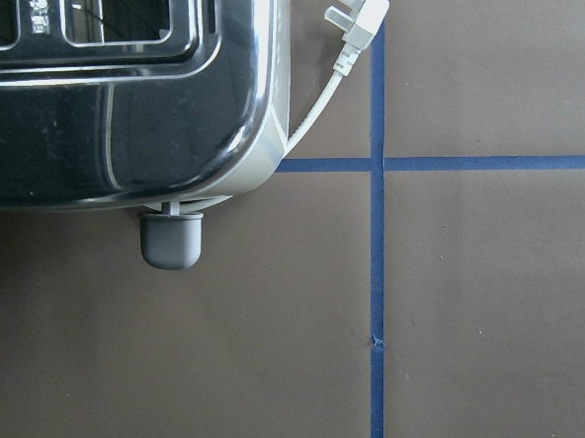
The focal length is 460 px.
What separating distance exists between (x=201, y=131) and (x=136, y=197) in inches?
1.30

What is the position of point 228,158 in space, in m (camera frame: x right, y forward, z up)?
(-0.022, 0.162, 0.021)

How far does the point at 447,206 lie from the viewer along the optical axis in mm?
336

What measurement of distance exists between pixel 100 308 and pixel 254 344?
4.71 inches

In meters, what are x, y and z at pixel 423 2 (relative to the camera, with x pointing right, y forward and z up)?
(0.094, 0.328, 0.155)

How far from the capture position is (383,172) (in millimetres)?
336

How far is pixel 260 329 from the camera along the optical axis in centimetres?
34.6

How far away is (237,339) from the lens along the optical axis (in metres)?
0.347

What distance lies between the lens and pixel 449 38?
1.079 ft

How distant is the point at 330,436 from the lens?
35.0 centimetres

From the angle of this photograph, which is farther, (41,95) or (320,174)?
(320,174)

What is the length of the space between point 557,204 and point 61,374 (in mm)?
394

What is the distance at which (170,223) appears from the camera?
0.677ft

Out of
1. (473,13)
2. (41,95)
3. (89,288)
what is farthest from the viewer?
(89,288)

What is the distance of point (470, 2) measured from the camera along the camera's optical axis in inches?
12.87

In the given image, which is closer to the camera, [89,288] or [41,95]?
[41,95]

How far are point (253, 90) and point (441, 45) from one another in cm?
22.4

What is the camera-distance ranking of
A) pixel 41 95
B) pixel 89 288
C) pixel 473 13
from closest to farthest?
pixel 41 95
pixel 473 13
pixel 89 288

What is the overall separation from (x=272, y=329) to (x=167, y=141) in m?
0.220

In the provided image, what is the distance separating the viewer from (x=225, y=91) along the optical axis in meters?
0.157

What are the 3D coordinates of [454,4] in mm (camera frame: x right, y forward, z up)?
(115, 327, 154)

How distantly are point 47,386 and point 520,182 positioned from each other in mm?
388
